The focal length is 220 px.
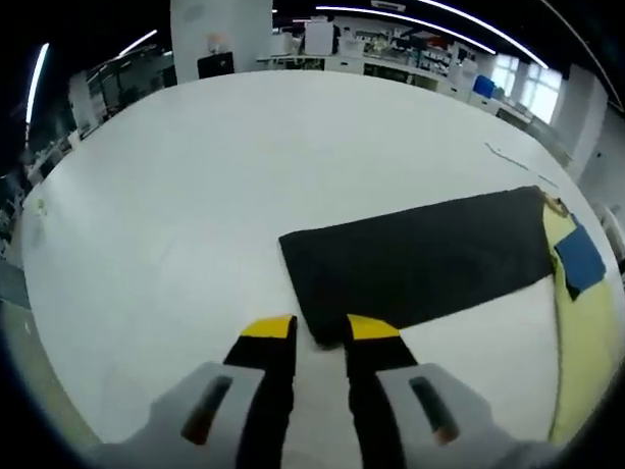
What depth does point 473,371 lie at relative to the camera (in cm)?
9.5

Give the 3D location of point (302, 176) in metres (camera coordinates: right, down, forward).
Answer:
(-0.011, -0.062, 0.228)

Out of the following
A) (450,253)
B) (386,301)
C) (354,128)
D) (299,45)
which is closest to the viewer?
(386,301)

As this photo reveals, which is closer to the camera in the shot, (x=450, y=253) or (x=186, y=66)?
(x=450, y=253)

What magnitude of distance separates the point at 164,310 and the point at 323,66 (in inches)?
94.37

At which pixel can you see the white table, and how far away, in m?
[206,180], 0.224 m

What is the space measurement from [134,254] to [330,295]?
0.187 m

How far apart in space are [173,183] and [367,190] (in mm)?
233

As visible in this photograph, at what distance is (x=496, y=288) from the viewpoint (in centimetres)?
13.4

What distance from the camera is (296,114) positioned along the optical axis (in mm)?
369

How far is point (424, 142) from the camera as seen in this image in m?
0.306

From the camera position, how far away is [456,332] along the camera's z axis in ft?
0.383

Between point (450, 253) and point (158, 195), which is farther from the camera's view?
point (158, 195)

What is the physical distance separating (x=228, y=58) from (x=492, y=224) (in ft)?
8.406

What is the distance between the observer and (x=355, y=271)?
0.151m

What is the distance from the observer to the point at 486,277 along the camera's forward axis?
0.141 m

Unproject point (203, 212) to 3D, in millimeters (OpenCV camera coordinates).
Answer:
(-107, -21, 191)

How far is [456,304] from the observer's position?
13.0 cm
